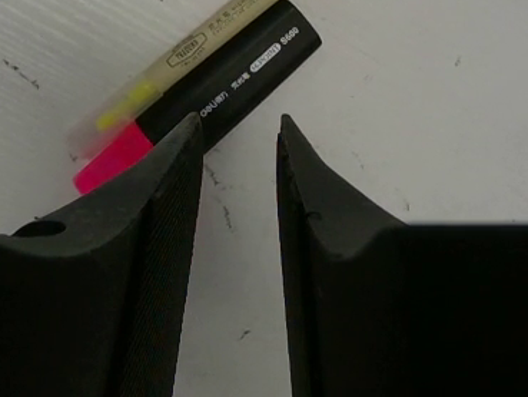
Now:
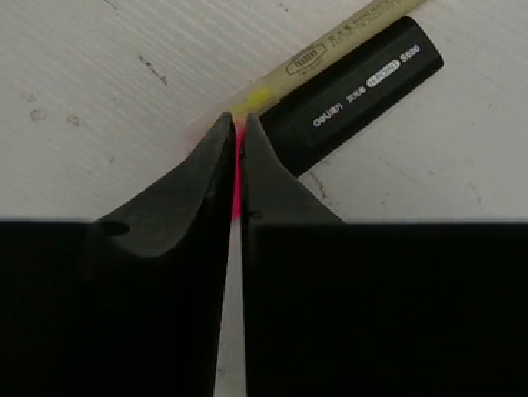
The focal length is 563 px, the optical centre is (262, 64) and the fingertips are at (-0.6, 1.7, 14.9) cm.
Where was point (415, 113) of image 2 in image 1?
[297, 93]
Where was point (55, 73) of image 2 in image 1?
out of view
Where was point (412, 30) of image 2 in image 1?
[290, 12]
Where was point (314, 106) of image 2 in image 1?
[199, 97]
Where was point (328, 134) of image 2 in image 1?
[215, 122]
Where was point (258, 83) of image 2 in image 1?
[139, 79]
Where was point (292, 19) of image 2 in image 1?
[169, 8]
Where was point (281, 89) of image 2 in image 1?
[164, 82]
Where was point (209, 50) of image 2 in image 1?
[82, 48]
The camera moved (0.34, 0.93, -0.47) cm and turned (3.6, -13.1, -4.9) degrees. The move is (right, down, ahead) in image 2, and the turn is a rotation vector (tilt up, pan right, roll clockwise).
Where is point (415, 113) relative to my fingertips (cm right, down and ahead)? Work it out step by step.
Match in image 1: (297, 93)
Lens distortion: small
Corrected for the turn = (297, 93) rotated by (-3.6, 13.1, 4.9) degrees = (427, 139)
Shift in y = 139 − 113 = 26 px
Pixels from centre = 139 − 64 = 75 px
Depth = (focal length × move down − pixels from centre × move ahead) / shift = (563 × 0.93 − 75 × (-0.47)) / 26 = (523.59 − (-35.25)) / 26 = 558.84 / 26 = 21.5 cm
Right of the camera = (x − centre x) × depth / focal length = (415 − 262) × 21.5 / 563 = 5.8 cm
Down from the camera = (y − centre y) × depth / focal length = (113 − 64) × 21.5 / 563 = 1.9 cm
Offset = (right, down, depth) − fingertips = (5.8, 1.9, 21.5) − (-0.6, 1.7, 14.9) = (6.4, 0.2, 6.6) cm
Between the fingers? no
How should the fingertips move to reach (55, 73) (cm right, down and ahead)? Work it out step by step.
Match in image 1: out of view, so can't triangulate
Depth ≈ 22.9 cm
Right of the camera = (x − centre x) × depth / focal length = (55 − 262) × 22.9 / 563 = -8.4 cm
Down from the camera = (y − centre y) × depth / focal length = (73 − 64) × 22.9 / 563 = 0.4 cm
Offset = (right, down, depth) − fingertips = (-8.4, 0.4, 22.9) − (-0.6, 1.7, 14.9) = (-7.8, -1.3, 8.0) cm
Between the fingers? no
